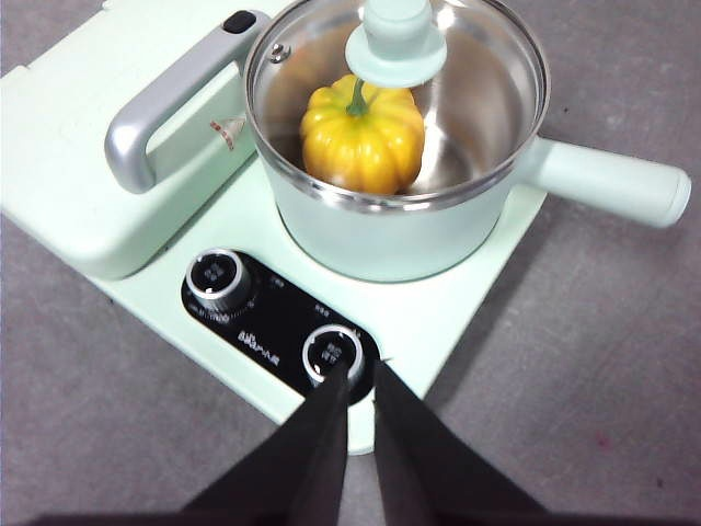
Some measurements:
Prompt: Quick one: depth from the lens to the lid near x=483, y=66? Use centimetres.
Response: Around 28.1 centimetres

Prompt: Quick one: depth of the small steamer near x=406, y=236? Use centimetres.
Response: Around 25.0 centimetres

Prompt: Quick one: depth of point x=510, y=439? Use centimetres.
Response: Around 31.3 centimetres

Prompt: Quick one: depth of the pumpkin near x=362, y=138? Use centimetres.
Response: Around 29.2 centimetres

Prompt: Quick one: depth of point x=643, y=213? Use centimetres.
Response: Around 26.1 centimetres

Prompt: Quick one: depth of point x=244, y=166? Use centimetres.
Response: Around 34.6 centimetres

